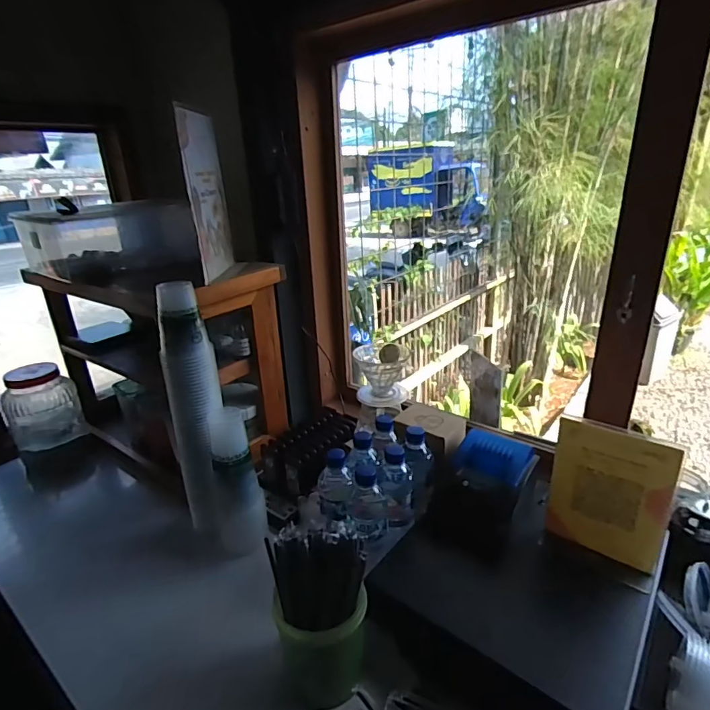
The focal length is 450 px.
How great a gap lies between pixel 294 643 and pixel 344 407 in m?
0.577

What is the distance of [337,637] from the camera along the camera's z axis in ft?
1.821

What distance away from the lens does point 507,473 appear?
723 millimetres

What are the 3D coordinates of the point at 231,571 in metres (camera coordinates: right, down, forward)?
(-0.228, 0.400, 0.833)

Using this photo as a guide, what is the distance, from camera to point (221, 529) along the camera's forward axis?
843 mm

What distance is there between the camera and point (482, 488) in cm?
71.5

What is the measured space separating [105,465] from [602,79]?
277.6cm

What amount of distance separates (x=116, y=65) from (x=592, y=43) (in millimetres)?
2278

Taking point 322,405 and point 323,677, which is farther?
point 322,405

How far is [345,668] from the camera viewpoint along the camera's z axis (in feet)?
1.856

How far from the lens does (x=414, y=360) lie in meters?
2.817

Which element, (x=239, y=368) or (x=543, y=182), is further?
(x=543, y=182)

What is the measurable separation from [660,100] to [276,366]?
2.713ft

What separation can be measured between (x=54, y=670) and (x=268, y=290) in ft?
2.368

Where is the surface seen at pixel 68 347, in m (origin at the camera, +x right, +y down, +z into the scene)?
(-0.700, -0.019, 1.096)

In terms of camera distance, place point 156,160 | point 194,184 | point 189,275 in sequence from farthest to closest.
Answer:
point 156,160 → point 189,275 → point 194,184

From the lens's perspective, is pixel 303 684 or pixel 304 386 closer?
pixel 303 684

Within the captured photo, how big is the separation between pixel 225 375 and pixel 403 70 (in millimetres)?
1792

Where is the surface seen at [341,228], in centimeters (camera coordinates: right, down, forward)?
(-3.3, -30.0, 107.4)

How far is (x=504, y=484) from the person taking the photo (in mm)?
713

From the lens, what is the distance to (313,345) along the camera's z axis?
1.128 metres

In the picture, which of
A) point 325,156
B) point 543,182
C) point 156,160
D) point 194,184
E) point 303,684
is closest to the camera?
point 303,684

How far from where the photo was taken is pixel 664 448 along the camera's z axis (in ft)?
1.895
